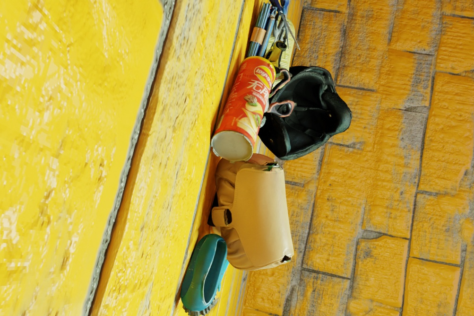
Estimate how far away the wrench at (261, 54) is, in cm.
97.6
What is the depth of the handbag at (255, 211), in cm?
74.4
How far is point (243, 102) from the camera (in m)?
0.711
